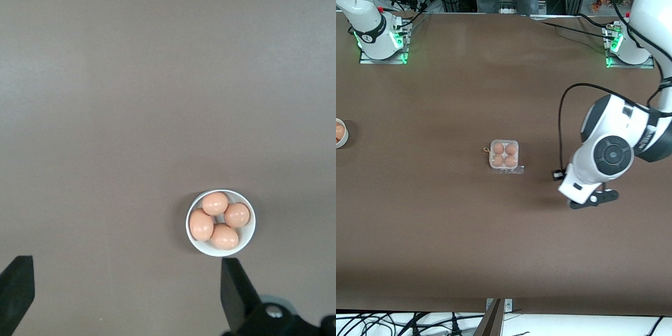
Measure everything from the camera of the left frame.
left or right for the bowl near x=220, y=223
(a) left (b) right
b
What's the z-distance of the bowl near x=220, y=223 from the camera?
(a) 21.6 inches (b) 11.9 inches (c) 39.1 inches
a
